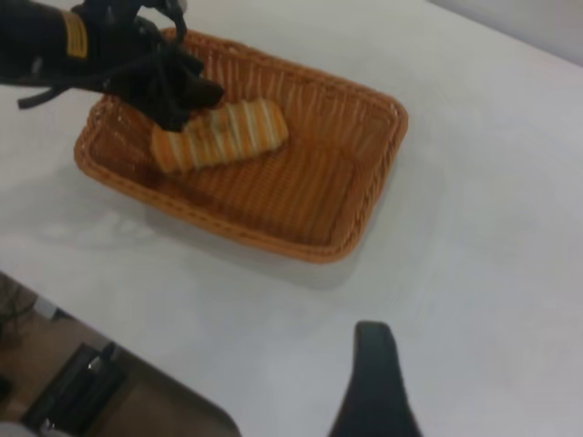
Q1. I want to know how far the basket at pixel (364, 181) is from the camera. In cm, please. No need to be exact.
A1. Depth: 55 cm.

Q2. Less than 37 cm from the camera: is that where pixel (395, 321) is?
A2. no

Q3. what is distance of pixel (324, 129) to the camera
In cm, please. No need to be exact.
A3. Looks like 61 cm.

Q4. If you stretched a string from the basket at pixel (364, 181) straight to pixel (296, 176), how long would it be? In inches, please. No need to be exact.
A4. I'd say 4 in.

